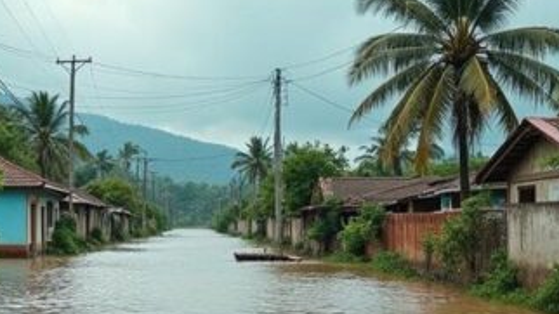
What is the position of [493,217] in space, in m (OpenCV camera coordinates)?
(5.04, 1.47, 21.24)

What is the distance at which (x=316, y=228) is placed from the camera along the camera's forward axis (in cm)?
4150

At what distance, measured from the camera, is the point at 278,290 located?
20.1 m

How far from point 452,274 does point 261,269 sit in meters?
7.92

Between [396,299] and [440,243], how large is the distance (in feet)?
17.3

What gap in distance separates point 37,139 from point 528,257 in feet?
141

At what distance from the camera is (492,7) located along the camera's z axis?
84.8ft

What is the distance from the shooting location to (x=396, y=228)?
30275 millimetres

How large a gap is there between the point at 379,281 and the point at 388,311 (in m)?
8.30

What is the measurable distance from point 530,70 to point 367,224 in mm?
9918

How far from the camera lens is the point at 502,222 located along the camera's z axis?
20.8 metres

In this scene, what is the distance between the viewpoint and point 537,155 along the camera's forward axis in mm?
24354

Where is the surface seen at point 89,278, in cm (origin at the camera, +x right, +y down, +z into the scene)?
(-524, 335, 2339)

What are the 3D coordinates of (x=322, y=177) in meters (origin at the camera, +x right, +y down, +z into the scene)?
(2.31, 1.20, 49.21)

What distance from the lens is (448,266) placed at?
23.3m

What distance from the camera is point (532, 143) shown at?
2459 centimetres

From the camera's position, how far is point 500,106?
83.9 feet
